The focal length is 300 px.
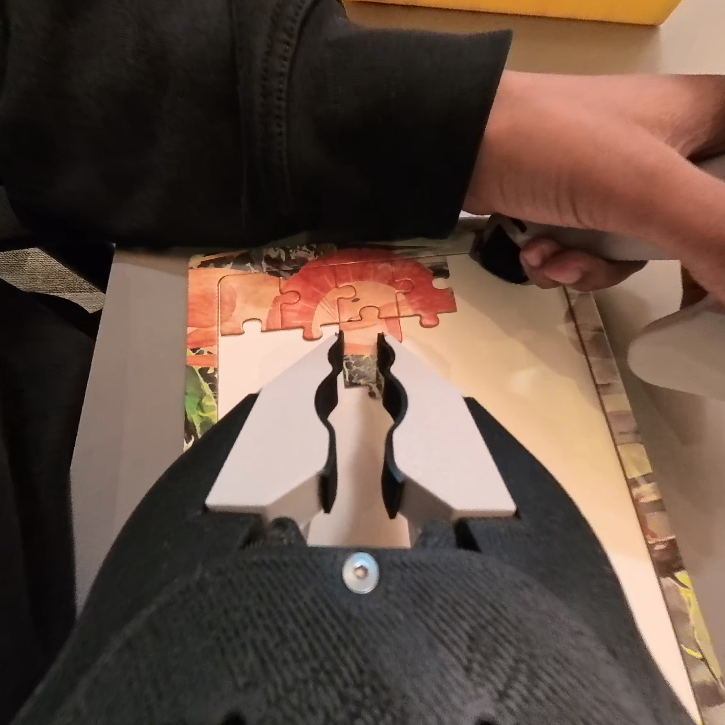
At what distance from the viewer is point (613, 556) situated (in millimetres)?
133

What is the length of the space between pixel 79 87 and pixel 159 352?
111 mm

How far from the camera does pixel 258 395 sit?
94mm

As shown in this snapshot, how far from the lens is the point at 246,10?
11.0cm

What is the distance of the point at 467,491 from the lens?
0.219ft

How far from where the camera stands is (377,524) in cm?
13.6

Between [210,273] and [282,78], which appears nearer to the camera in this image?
[282,78]

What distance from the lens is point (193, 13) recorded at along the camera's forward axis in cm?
11.3

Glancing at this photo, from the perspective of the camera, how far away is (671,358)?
0.113 metres

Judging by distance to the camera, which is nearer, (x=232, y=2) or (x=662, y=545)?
(x=232, y=2)

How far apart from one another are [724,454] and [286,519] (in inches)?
8.10

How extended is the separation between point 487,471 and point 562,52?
30.3 cm

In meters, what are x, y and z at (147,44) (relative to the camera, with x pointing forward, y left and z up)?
(0.116, 0.082, 0.121)

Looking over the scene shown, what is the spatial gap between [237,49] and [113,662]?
17.3 cm

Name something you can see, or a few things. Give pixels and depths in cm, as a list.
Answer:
- puzzle tray (490, 392): 15.2 cm
- black sleeve (235, 118): 12.5 cm

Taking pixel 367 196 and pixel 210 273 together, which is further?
pixel 210 273

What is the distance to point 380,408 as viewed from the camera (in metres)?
0.150

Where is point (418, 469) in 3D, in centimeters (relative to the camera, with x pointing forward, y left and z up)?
(7.1, -1.3, -2.5)
